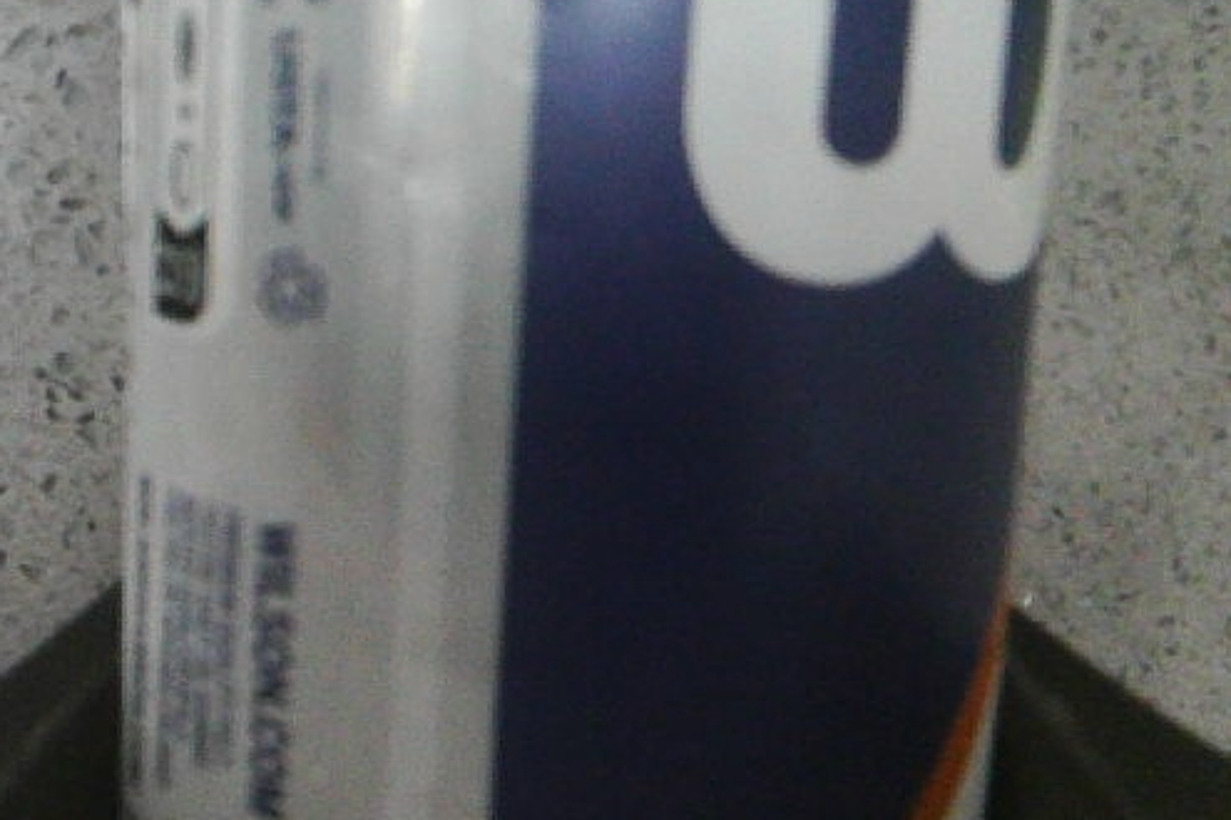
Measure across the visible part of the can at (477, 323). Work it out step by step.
Real size ≈ 6.2 cm
Edge pixels: (133, 323), (1025, 323)
Apparent size = 1025 - 133 = 892 px
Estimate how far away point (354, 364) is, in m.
0.074
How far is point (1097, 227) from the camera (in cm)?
18.0
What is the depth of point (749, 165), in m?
0.071
